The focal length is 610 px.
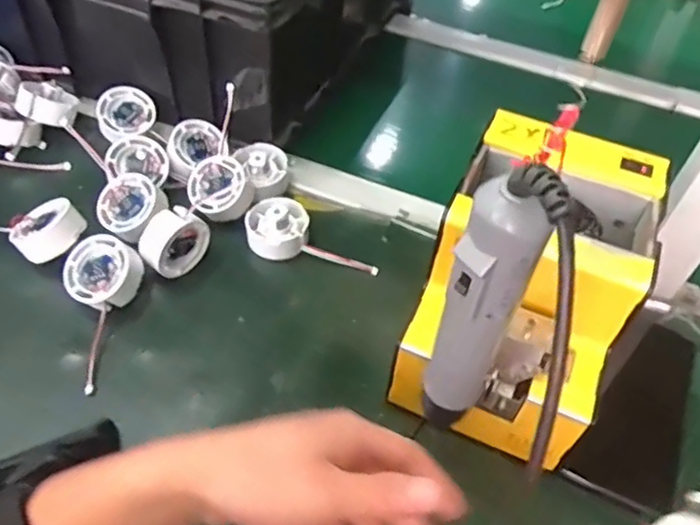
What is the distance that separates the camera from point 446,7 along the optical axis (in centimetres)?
103.2

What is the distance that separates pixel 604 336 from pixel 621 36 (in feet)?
2.753

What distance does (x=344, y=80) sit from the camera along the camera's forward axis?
0.747 m

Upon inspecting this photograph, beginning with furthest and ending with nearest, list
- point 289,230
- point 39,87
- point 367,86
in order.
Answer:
point 367,86 → point 39,87 → point 289,230

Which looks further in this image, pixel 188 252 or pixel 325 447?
pixel 188 252

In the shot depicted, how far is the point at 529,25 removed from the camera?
1056 mm

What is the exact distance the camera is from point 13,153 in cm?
57.8

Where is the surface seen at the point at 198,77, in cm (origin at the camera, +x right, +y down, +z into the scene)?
(-14.5, -17.6, 58.5)

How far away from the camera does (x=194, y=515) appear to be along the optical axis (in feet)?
1.010

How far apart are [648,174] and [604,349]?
121 millimetres

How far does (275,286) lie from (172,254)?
8.9cm

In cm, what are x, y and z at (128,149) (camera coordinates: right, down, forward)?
(-20.2, -10.3, 55.8)

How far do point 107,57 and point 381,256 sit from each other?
362 mm

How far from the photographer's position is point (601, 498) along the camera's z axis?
1.331ft

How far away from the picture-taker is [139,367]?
0.449m

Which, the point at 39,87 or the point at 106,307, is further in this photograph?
the point at 39,87

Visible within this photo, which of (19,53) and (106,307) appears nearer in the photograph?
(106,307)

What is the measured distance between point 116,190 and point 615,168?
15.81 inches

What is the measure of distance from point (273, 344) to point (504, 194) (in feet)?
0.946

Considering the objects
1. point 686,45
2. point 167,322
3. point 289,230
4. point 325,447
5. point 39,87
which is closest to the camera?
point 325,447

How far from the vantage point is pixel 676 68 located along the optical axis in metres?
1.056

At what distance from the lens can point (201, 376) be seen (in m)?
0.447

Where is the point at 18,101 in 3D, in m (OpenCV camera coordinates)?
(-0.330, -0.161, 0.609)
